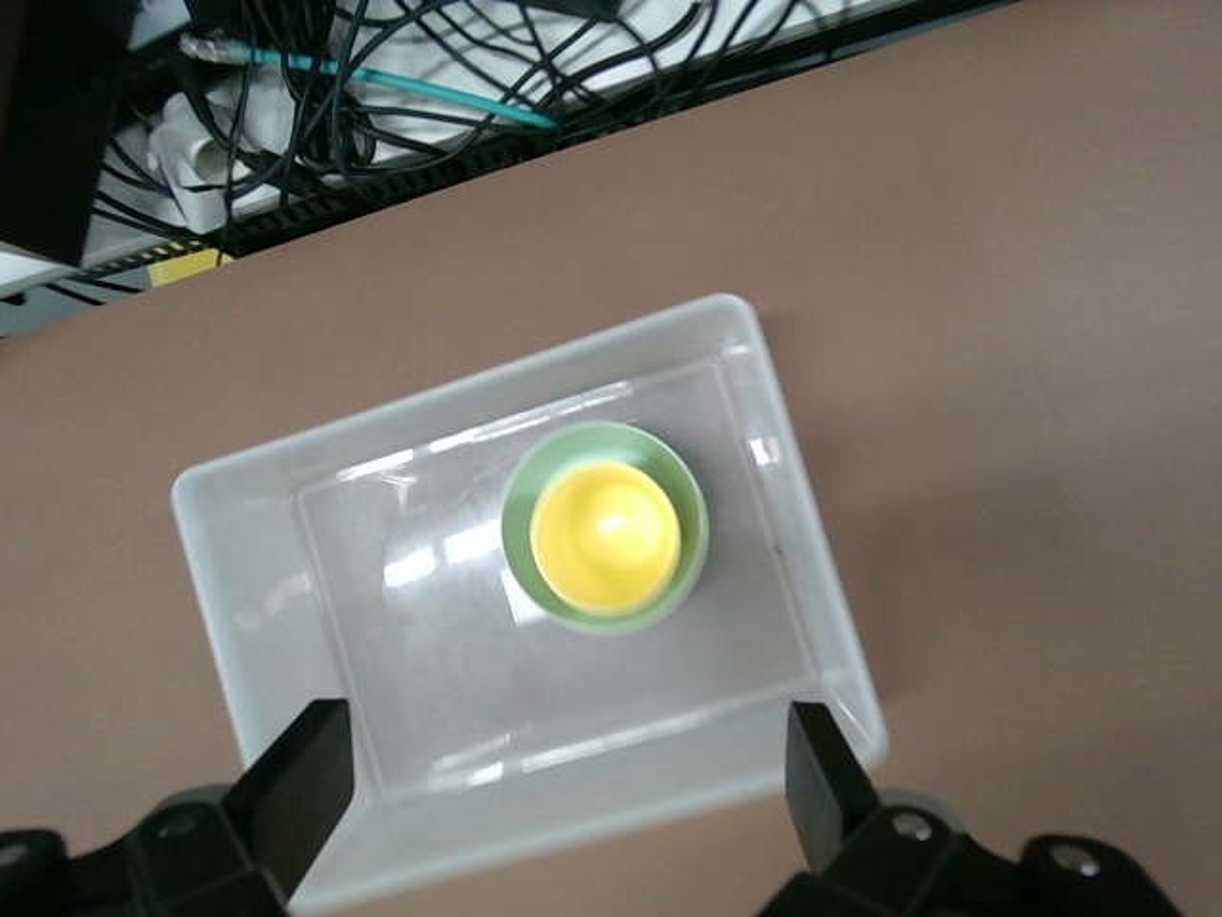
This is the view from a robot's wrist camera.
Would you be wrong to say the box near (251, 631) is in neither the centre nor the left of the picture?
yes
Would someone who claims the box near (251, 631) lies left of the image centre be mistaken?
no
